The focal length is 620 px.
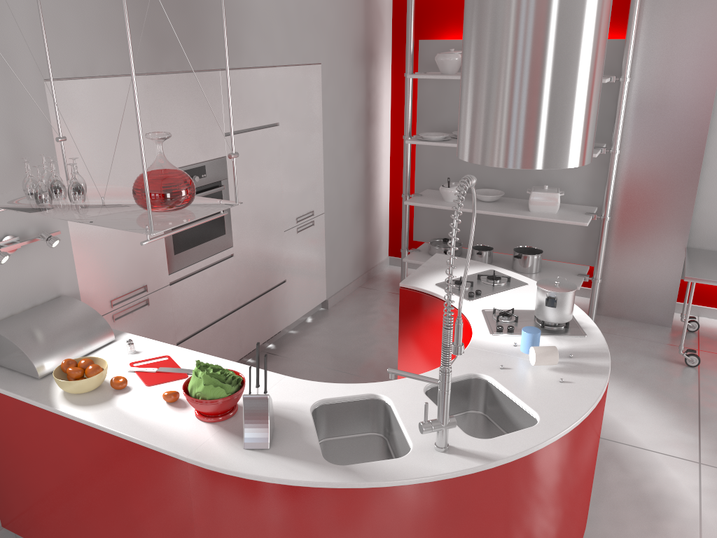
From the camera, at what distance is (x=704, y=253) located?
4.67m

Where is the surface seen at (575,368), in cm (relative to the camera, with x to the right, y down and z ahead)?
(92, 42, 264)

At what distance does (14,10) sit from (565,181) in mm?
4071

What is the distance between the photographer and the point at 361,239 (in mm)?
5830

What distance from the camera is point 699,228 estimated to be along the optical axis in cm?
479

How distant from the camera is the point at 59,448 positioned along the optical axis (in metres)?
2.43

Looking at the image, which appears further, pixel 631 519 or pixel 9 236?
pixel 631 519

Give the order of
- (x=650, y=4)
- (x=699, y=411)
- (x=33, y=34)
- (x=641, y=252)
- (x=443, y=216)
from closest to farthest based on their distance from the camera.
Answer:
(x=33, y=34) → (x=699, y=411) → (x=650, y=4) → (x=641, y=252) → (x=443, y=216)

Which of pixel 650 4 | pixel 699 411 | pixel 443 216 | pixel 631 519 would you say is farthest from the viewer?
pixel 443 216

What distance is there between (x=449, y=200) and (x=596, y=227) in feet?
4.05

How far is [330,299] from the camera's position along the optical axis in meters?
5.41

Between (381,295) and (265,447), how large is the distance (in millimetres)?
3641

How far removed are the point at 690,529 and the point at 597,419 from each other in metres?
1.02

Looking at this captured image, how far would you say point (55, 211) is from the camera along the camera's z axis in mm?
2180

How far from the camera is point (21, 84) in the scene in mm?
2619

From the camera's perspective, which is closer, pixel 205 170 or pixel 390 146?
pixel 205 170

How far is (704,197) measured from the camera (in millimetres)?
4705

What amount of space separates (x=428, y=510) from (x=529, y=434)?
460 millimetres

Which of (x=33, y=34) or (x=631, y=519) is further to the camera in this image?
(x=631, y=519)

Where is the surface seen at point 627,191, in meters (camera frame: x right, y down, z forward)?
(2.11, -0.61, 4.88)

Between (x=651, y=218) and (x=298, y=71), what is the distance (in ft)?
9.63

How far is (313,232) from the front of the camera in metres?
5.00

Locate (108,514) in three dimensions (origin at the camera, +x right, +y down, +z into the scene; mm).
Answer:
(-972, 953, 2412)
